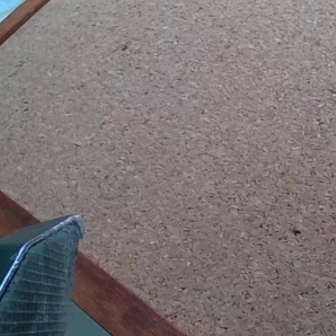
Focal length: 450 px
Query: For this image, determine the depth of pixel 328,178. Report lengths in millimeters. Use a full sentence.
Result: Pixel 328,178 is at a depth of 177 millimeters.
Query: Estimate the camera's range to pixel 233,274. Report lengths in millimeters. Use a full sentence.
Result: From the viewpoint of this photo, pixel 233,274 is 167 millimeters away.
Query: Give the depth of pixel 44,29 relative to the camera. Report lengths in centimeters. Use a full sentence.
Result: The camera is separated from pixel 44,29 by 30.5 centimeters.
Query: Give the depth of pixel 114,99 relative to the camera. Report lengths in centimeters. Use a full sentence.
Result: Pixel 114,99 appears at a camera distance of 24.7 centimeters.
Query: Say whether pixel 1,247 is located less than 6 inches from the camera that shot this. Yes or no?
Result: Yes
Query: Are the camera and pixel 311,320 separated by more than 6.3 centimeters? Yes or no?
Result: Yes
